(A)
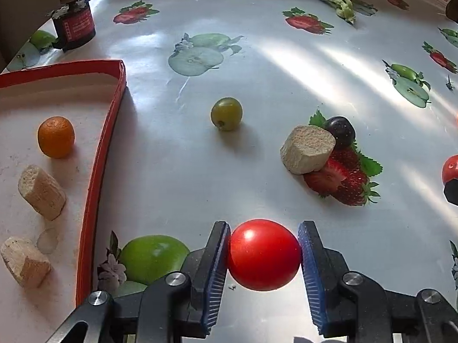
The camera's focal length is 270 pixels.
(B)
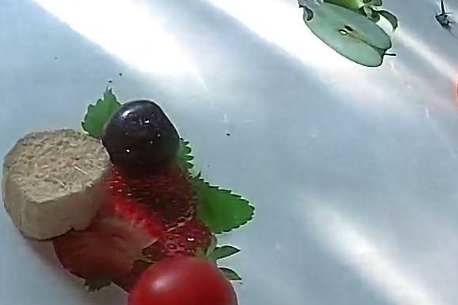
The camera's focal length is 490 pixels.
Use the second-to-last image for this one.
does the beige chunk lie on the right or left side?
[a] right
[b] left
[a]
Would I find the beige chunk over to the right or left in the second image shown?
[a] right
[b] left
[b]
